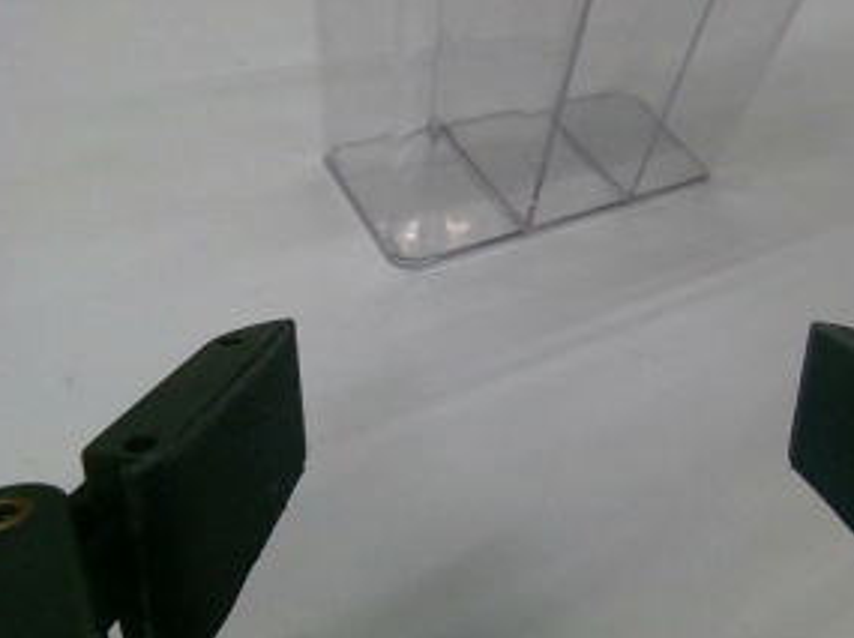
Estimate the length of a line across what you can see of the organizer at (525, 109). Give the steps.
Real size ~ 13.1 cm
Edge pixels: (325, 130), (729, 130)
Size in pixels = 729 - 325 = 404 px
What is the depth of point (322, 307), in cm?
17.0
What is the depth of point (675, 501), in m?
0.15
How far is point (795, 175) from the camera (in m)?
0.25
